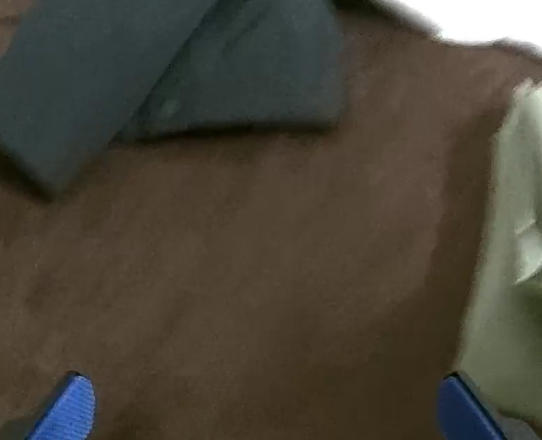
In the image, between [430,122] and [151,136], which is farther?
[430,122]

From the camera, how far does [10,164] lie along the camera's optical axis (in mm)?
284

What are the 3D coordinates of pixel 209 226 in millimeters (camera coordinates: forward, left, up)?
(269, 39, -4)

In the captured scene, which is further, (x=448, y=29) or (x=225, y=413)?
(x=448, y=29)

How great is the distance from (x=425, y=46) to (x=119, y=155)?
0.34 meters

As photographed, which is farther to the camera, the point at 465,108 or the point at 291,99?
the point at 465,108

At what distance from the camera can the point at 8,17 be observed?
416mm

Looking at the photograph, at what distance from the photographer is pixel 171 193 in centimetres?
28.1

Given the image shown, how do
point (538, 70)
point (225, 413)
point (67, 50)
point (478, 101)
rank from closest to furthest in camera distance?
1. point (225, 413)
2. point (67, 50)
3. point (478, 101)
4. point (538, 70)

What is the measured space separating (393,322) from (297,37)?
0.764ft

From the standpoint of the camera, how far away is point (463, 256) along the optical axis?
279 mm

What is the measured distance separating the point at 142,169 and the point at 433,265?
0.21 meters

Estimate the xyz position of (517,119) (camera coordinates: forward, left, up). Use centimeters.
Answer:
(32.4, -21.5, 9.2)

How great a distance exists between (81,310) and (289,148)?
0.18 metres

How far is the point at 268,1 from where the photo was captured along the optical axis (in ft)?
1.08

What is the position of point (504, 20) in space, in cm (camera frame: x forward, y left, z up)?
(44.9, -30.0, 26.3)

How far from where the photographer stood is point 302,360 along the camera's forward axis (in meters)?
0.23

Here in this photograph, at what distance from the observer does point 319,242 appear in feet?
0.89

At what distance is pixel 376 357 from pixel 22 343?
206 millimetres

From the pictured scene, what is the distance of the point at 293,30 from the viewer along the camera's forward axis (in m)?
0.33

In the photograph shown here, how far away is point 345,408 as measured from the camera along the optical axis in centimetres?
21.0

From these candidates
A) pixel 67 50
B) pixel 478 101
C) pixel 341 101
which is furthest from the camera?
pixel 478 101

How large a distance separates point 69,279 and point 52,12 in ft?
0.82
